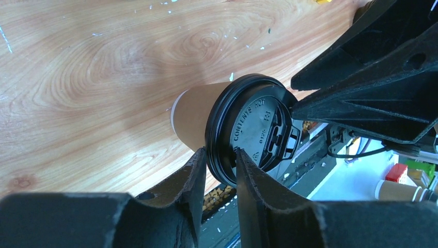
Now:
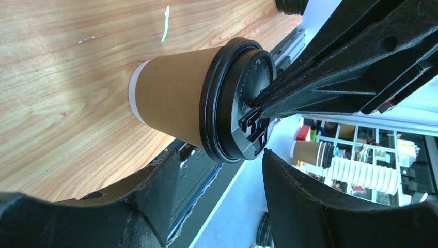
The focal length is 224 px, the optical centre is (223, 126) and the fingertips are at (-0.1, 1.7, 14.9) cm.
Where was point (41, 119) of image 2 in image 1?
[140, 160]
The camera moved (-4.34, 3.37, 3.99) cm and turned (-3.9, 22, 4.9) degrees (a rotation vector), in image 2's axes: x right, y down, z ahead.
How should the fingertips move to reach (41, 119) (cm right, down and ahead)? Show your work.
Same point in image 1: (140, 160)
Lens distortion: small
Corrected for the turn = (140, 160) rotated by (3.9, -22, -4.9) degrees = (25, 164)
Disparity in y = 164 - 119 = 45 px
Pixels from centre = 164 - 126 = 38 px
Depth = (focal length × move down - pixels from centre × move ahead) / disparity = (224 × 3.37 - 38 × 3.99) / 45 = (754.88 - 151.62) / 45 = 603.26 / 45 = 13.4 cm
Right of the camera = (x - centre x) × depth / focal length = (41 - 223) × 13.4 / 224 = -10.9 cm
Down from the camera = (y - centre y) × depth / focal length = (119 - 126) × 13.4 / 224 = -0.4 cm
Offset = (right, down, depth) - fingertips = (-10.9, -0.4, 13.4) - (-0.1, 1.7, 14.9) = (-10.8, -2.1, -1.5) cm
Between the fingers? no
